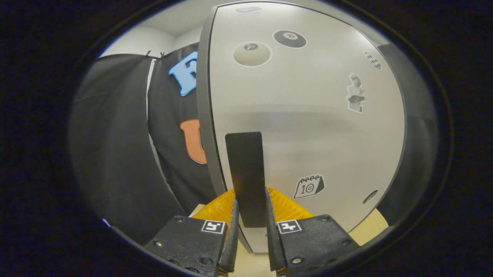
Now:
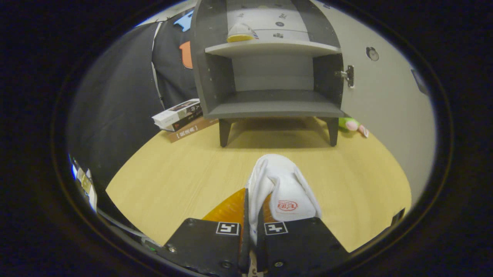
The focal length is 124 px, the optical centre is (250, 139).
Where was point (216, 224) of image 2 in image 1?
on the gripper
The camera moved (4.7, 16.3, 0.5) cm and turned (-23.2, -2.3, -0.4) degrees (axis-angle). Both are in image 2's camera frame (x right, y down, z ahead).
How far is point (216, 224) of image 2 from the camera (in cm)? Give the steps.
Match in image 1: it moves with the camera, so can't triangulate
Depth by eye ≈ 6.3 cm
